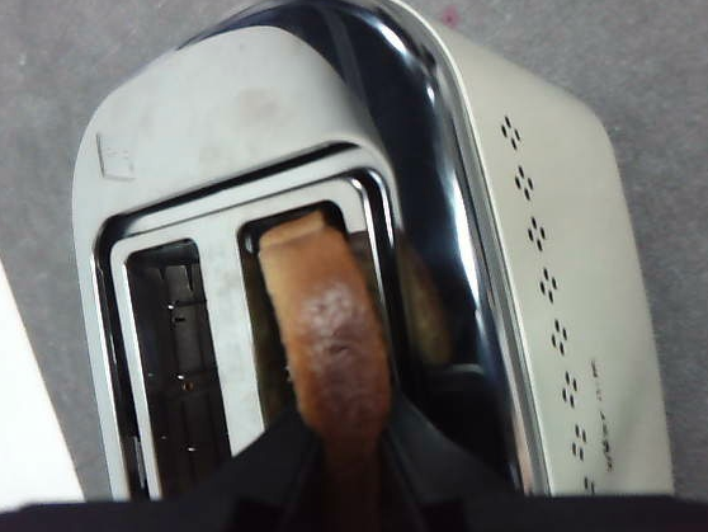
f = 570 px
How far back from the lens is the toaster located at x=570, y=219 in meters? Digits only. 0.18
For this image, determine the depth of the bread located at x=330, y=333. In meters, please. Digits only. 0.11
Which is nearer in depth, the surface at x=448, y=182 or the surface at x=105, y=385? surface at x=448, y=182
